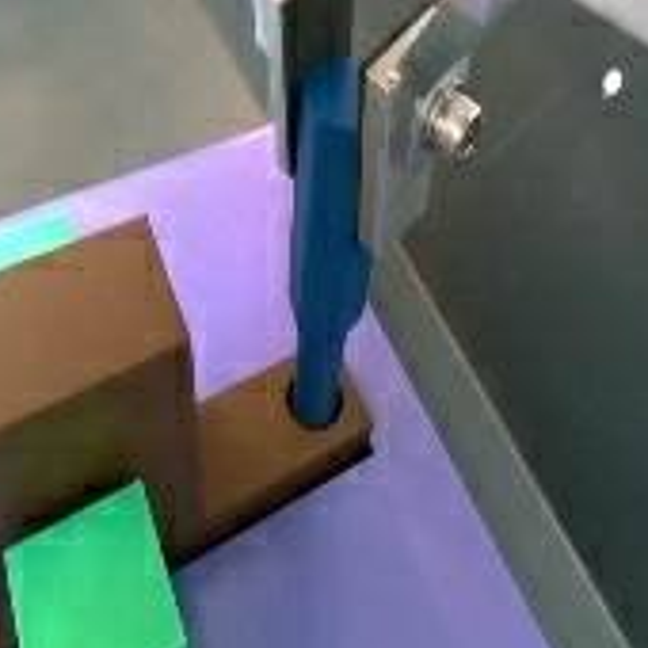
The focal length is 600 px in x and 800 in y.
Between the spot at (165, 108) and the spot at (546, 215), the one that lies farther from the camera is the spot at (165, 108).
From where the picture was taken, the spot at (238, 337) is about 0.22 m away.
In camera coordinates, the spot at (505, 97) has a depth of 0.26 m.
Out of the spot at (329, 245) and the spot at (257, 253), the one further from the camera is the spot at (257, 253).
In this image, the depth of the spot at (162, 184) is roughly 0.25 m.
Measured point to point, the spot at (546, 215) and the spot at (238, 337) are 0.14 m apart.
